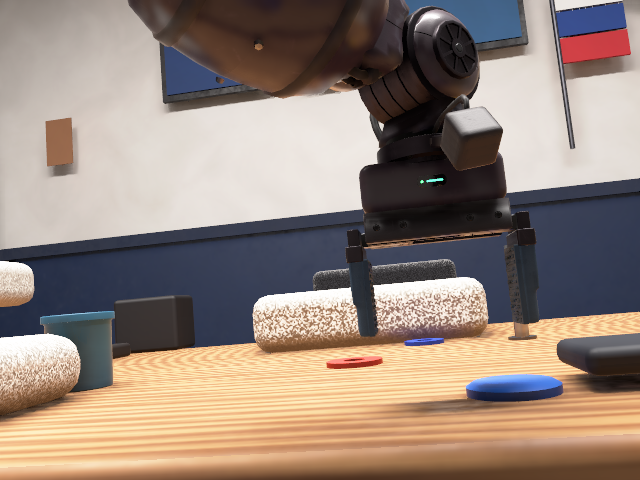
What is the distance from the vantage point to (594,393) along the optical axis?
0.381 metres

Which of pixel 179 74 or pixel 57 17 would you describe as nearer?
pixel 179 74

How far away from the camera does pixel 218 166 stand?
299.2cm

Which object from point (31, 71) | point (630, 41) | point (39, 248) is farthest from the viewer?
point (31, 71)

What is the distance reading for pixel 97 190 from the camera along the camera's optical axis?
3.081 metres

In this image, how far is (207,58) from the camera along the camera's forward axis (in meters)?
0.329

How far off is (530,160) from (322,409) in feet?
8.550

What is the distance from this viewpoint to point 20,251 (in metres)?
3.030

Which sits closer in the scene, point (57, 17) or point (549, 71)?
point (549, 71)

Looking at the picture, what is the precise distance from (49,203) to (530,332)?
2857 mm

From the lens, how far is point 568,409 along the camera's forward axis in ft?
1.115

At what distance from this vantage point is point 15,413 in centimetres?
53.1

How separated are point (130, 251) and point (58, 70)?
1135 mm

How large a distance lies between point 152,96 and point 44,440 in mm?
2938

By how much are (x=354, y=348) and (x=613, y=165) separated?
7.458 feet

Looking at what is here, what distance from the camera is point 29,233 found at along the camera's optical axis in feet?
10.221

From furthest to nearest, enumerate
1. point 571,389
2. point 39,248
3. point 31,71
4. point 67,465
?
point 31,71 > point 39,248 > point 571,389 > point 67,465

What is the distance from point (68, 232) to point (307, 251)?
1.322m

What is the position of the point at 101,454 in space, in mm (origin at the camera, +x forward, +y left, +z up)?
(331, 126, -124)

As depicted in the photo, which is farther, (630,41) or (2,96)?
(2,96)

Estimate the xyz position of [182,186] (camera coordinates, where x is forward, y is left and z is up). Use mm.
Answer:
(3011, 723, 281)

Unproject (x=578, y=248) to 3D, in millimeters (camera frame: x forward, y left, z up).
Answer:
(2634, -1190, -39)

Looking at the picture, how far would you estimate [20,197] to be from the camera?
10.318ft
